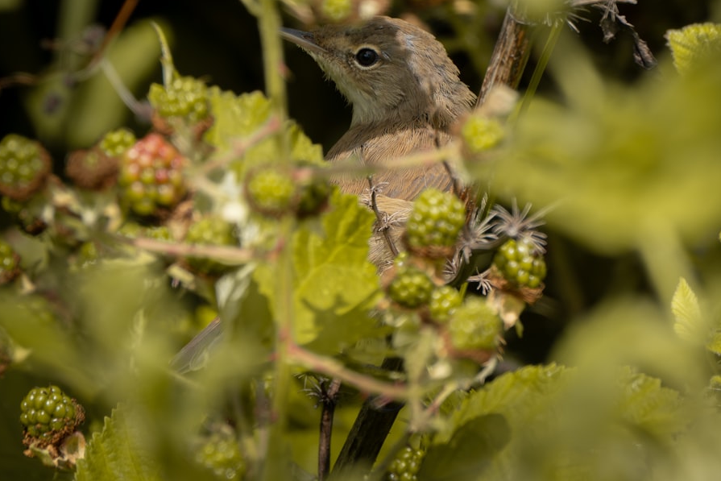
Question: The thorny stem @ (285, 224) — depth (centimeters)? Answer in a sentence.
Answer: In camera coordinates, the thorny stem @ (285, 224) has a depth of 25.5 cm.

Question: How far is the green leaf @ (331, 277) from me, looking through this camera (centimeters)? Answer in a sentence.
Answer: The z-distance from the camera to the green leaf @ (331, 277) is 30.0 cm.

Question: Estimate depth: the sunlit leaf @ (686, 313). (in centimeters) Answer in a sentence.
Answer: The z-distance from the camera to the sunlit leaf @ (686, 313) is 30.1 cm.

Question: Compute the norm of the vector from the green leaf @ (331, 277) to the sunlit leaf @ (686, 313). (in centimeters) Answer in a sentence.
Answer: The segment joining the green leaf @ (331, 277) and the sunlit leaf @ (686, 313) has a length of 7.5 cm.

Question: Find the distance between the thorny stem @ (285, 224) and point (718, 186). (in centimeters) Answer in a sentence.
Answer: The straight-line distance between the thorny stem @ (285, 224) and point (718, 186) is 8.4 cm.

